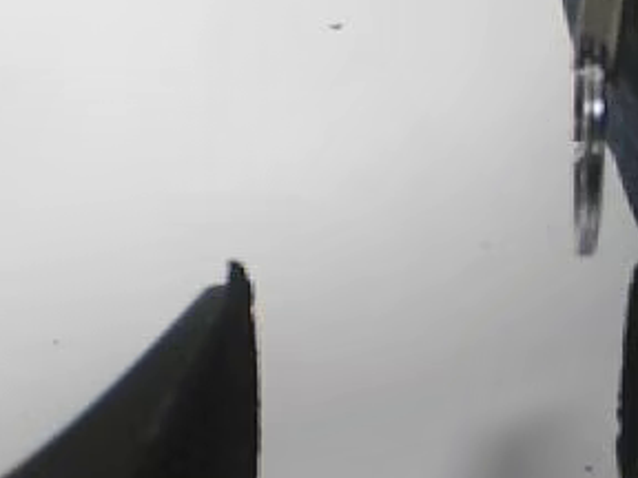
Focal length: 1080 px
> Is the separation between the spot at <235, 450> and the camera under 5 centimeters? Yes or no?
No
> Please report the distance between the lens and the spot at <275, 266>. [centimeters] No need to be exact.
21 centimeters
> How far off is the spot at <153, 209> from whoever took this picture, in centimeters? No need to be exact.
23 centimeters
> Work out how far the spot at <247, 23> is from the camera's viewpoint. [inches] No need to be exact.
10 inches
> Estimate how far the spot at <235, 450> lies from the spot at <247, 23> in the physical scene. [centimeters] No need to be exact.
15 centimeters
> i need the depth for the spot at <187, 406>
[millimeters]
94 millimeters
